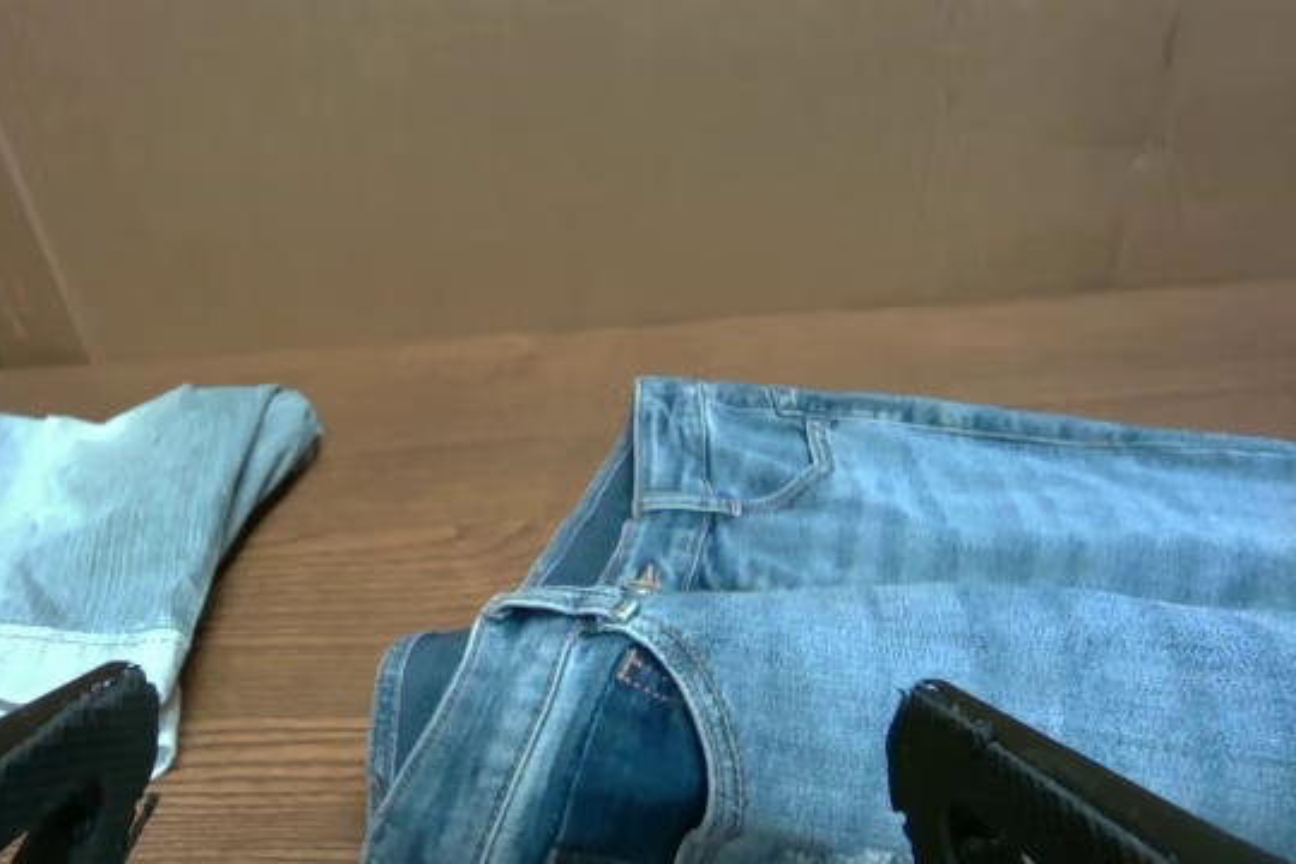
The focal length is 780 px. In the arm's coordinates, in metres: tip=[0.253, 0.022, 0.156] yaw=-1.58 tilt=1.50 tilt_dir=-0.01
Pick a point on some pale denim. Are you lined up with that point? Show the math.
Pale denim: at (8, 565)
Spot straight below the gripper: below the image
Gap right in the image ~ -0.246 m
Gap up in the image ~ 0.204 m
Image right, in the arm's axes = (cos(yaw), sin(yaw)) = (cos(-1.58), sin(-1.58)) = (-0.009, -1.000)
Image up, in the arm's axes = (-sin(yaw), cos(yaw)) = (1.000, -0.009)
Move = gap right * image right + gap up * image up = -0.246 * (-0.009, -1.000) + 0.204 * (1.000, -0.009) = (0.206, 0.244) m
Target = tip + move = (0.253, 0.022) + (0.206, 0.244) = (0.459, 0.266) m
Distance to move = sqrt(0.206**2 + 0.244**2) = 0.319 m
Lined up (within 0.02 m)? 0.319 >= 0.02, so no
